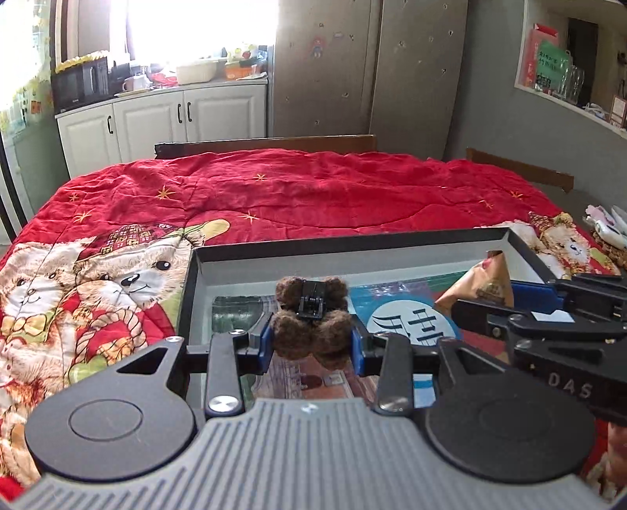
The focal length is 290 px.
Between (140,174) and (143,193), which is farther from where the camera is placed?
(140,174)

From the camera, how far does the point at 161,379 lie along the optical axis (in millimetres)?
66

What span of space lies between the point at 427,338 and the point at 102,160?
1.906m

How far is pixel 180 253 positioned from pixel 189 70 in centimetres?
154.8

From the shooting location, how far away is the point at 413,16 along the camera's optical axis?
93.6 cm

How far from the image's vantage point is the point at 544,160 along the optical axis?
32.86 inches

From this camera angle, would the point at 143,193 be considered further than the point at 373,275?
Yes

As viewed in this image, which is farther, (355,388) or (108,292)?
(108,292)

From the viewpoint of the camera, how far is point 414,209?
0.360 m

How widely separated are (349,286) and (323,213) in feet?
0.419

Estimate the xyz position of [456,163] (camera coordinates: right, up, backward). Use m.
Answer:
(0.290, 0.171, -0.513)

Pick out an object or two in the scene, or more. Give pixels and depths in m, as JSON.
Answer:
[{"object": "tan snack packet", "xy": [483, 284], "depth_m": 0.152}, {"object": "brown fuzzy hair clip", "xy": [312, 325], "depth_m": 0.135}]

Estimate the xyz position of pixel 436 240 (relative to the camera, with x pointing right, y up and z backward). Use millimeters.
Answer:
(117, 9, -254)

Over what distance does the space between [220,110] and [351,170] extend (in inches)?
50.74

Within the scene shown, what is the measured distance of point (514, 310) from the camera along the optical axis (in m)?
0.126

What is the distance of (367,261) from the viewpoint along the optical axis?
243 millimetres

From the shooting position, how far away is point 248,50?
138.5cm

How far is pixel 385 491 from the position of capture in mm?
35
